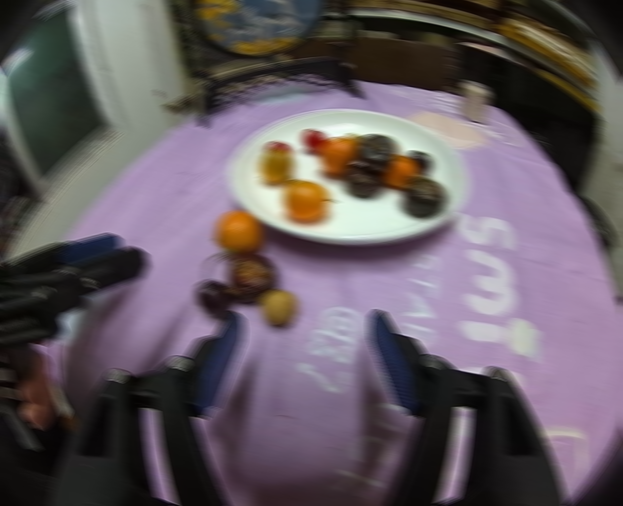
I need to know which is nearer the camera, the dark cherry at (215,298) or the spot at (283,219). dark cherry at (215,298)
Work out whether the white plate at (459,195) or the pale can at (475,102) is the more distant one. pale can
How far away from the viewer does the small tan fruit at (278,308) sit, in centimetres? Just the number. 15.2
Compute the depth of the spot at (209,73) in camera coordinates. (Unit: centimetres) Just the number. 42.2
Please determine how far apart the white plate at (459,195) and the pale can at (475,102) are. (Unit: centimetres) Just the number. 37.3
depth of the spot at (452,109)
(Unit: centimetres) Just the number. 41.0
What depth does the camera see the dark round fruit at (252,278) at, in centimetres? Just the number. 16.9
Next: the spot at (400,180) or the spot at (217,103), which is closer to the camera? spot at (400,180)
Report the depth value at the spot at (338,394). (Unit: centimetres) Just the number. 13.1
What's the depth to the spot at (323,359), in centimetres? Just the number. 14.7
